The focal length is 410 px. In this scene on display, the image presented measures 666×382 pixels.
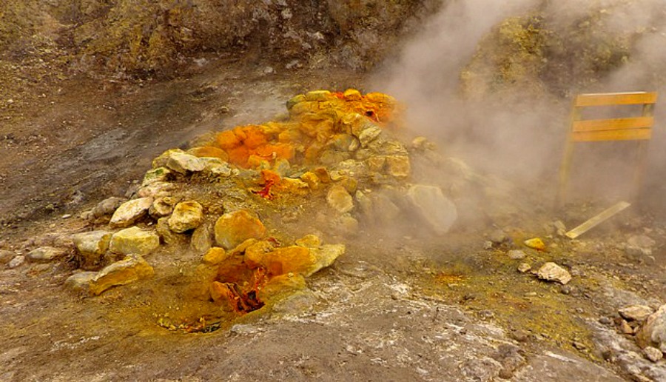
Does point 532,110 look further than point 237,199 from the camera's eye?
Yes

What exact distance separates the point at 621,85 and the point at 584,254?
10.00 feet

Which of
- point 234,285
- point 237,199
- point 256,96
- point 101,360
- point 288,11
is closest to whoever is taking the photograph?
point 101,360

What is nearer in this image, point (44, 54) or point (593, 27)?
point (593, 27)

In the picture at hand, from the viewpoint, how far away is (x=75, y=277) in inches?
161

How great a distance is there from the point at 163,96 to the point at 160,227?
20.4 ft

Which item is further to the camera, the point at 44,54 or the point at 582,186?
the point at 44,54

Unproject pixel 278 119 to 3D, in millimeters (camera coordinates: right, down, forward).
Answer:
(-1003, -1317, 7652)

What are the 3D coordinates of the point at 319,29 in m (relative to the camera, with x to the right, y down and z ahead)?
(-0.36, -4.26, 10.97)

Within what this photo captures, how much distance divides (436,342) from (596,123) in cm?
368

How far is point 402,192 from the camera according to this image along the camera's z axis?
17.8ft

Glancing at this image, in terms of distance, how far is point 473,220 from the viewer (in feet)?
17.9

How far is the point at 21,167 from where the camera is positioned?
23.9ft

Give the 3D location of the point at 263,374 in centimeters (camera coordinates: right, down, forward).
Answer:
(-47, 125, 283)

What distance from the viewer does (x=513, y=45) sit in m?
7.04

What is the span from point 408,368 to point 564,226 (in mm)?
3492

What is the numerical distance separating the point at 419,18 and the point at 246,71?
4440mm

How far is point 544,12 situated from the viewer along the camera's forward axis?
7.24m

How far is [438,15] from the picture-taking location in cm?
917

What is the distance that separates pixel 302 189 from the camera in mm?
5473

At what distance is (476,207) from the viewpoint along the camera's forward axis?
18.3ft

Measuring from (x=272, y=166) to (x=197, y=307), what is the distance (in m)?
2.63

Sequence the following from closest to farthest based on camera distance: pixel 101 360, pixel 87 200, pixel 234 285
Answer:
1. pixel 101 360
2. pixel 234 285
3. pixel 87 200
